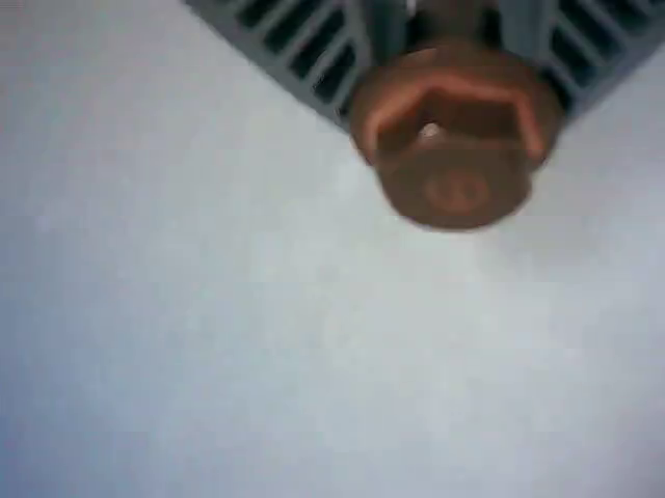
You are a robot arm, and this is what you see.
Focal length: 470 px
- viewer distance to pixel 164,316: 18.2 centimetres
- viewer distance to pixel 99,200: 16.0 centimetres
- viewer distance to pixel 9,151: 15.1 centimetres
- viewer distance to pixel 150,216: 16.3 centimetres
